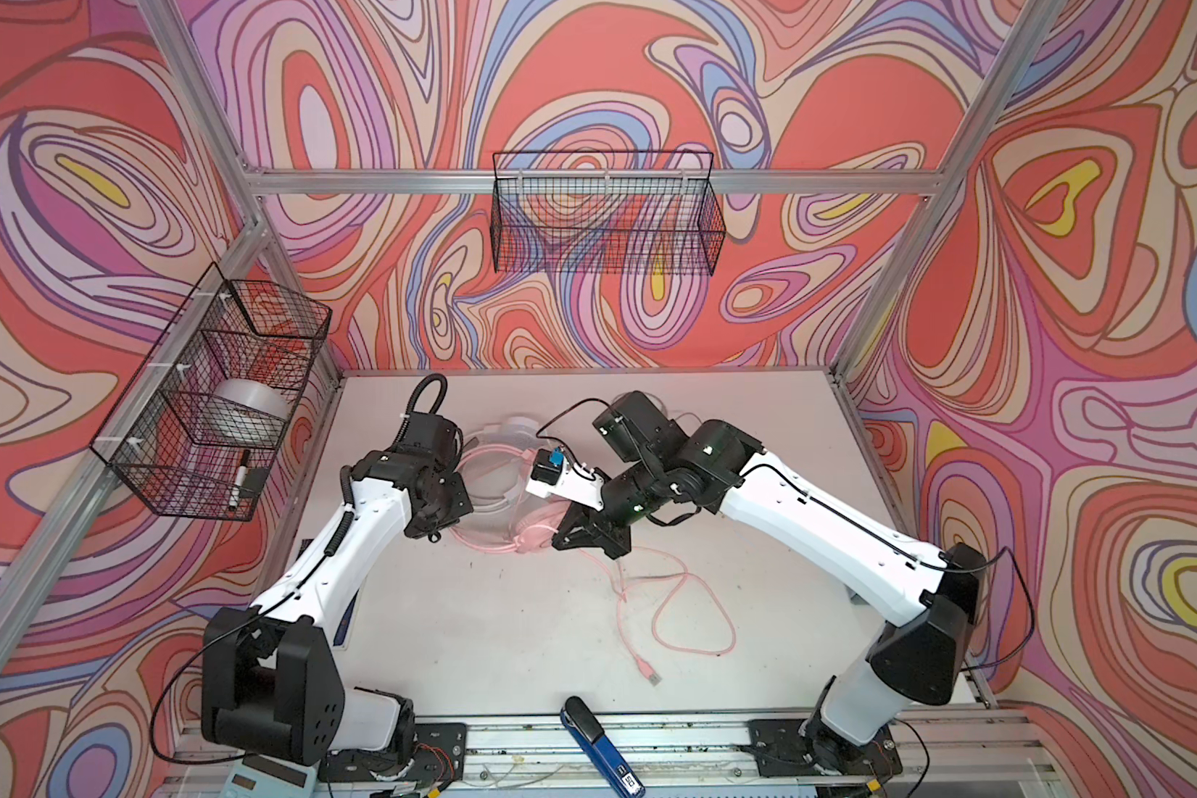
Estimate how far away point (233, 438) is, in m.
0.759
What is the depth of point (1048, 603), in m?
0.734
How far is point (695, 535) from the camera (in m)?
0.974
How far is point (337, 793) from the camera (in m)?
0.710
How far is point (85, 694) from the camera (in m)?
0.611
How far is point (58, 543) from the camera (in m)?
0.556
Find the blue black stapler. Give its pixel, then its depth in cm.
(619, 772), 69.4 cm
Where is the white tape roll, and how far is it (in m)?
(236, 409), 0.709 m
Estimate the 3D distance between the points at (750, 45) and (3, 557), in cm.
113.9
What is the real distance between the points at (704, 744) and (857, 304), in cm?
94.0
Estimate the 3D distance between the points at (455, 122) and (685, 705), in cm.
99.7
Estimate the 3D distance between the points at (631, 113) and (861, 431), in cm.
83.3
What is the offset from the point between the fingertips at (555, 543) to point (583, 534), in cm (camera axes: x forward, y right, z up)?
-1.1, 3.6, 1.4
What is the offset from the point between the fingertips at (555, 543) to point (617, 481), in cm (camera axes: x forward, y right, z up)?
-7.5, 7.3, 8.8
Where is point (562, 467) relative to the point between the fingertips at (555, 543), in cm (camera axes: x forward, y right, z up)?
-8.8, 0.9, 10.6
